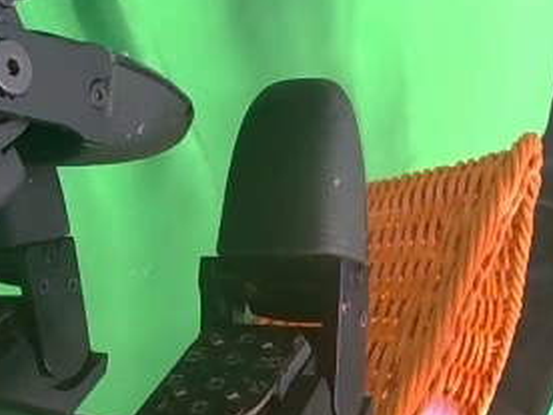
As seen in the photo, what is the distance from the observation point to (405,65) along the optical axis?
1.409ft

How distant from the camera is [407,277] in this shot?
0.328 metres

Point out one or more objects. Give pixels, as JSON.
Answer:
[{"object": "basket", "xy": [441, 413]}]

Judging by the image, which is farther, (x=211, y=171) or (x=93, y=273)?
(x=211, y=171)

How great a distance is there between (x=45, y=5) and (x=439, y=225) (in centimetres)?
20.7

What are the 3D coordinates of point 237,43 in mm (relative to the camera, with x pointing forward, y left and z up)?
(278, 14, 57)

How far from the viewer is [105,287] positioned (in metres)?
0.239

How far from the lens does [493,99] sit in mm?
615

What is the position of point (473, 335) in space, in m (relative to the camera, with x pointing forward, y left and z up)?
(0.472, -0.120, -0.079)

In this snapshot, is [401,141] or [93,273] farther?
[401,141]

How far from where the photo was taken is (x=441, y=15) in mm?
463

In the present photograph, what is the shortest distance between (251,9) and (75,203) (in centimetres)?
10.3

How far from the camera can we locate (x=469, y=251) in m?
0.313

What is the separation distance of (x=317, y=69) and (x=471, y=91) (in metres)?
0.250

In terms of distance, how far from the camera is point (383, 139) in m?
0.427

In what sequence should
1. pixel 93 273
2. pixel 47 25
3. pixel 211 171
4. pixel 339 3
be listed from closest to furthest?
pixel 47 25
pixel 93 273
pixel 211 171
pixel 339 3

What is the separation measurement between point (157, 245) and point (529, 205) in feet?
0.701

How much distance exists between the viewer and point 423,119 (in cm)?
47.8
